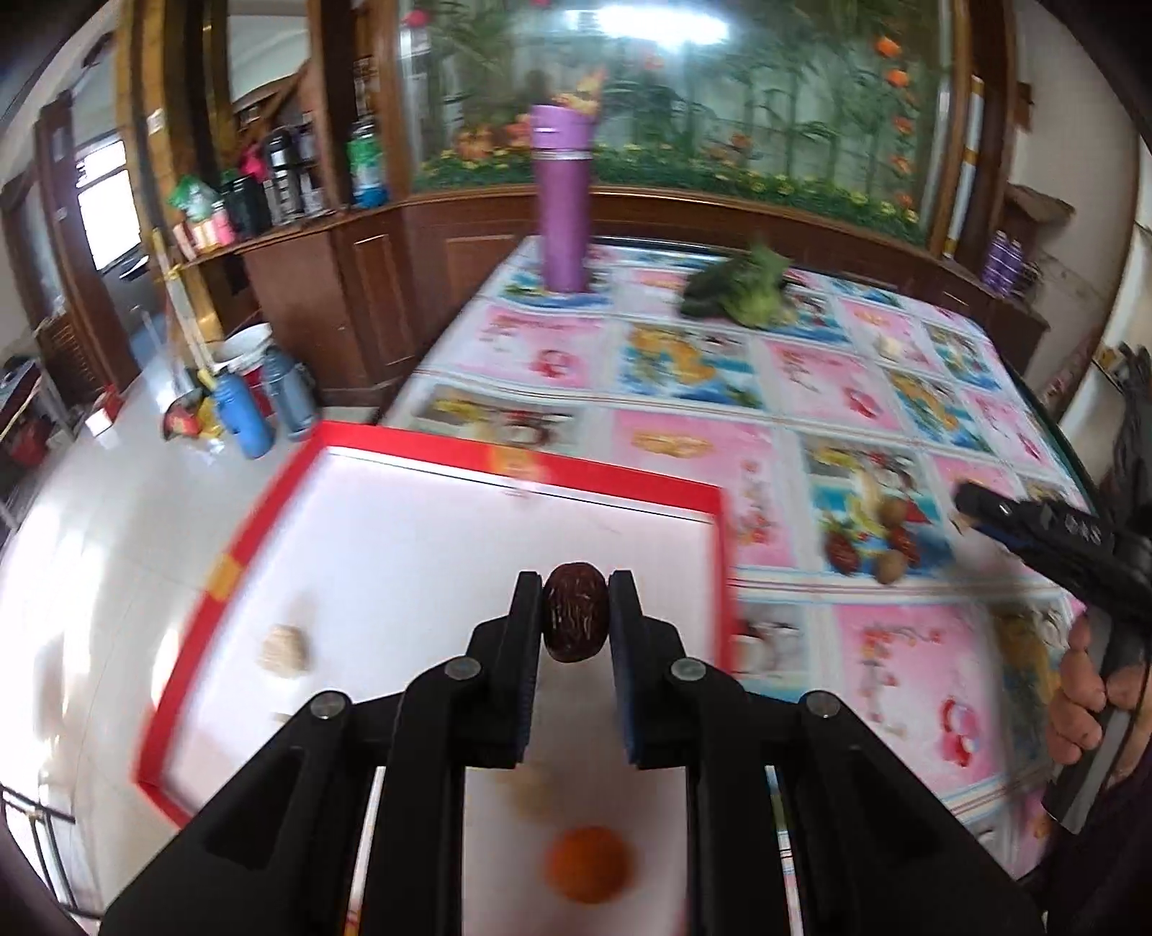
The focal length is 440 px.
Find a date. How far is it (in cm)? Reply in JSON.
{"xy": [576, 620], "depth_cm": 10.9}
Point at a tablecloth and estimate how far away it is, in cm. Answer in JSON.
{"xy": [908, 647], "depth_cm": 19.0}
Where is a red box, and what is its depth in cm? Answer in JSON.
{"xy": [446, 451], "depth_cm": 26.1}
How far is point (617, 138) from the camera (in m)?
1.034
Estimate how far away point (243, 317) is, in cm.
150.8
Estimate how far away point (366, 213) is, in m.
1.081
